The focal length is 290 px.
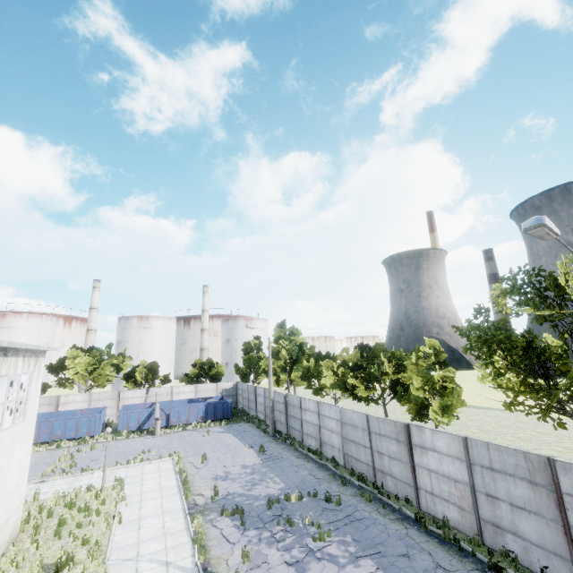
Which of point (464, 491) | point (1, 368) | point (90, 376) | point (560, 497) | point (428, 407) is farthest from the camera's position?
point (90, 376)

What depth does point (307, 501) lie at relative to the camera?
14383mm

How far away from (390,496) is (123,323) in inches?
2614

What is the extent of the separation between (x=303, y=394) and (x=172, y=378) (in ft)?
114

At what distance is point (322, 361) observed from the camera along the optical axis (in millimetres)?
26703

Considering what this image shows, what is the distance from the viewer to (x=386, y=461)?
15.4 meters

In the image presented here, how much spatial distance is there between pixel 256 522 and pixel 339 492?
4.75 m

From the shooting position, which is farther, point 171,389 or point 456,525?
point 171,389

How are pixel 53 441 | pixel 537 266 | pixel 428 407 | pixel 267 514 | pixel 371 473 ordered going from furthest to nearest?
pixel 537 266 > pixel 53 441 > pixel 428 407 > pixel 371 473 > pixel 267 514

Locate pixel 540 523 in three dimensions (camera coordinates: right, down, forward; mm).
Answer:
(8292, 7736, 9359)

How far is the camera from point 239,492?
15.8 meters

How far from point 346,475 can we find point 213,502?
303 inches

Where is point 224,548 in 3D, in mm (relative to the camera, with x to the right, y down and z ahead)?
(-2447, 10297, 11266)

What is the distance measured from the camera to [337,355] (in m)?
27.9

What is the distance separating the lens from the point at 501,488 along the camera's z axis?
34.2 feet

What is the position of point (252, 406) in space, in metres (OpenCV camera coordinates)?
(-4.12, 14.78, 35.16)

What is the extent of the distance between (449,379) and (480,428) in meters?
12.7

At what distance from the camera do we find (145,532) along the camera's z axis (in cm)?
1253

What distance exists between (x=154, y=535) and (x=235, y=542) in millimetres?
3704

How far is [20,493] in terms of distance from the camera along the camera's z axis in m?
12.5

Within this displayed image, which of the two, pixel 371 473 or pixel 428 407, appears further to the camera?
pixel 428 407

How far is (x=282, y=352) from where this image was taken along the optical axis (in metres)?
30.7

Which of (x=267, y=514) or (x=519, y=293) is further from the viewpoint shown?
(x=267, y=514)
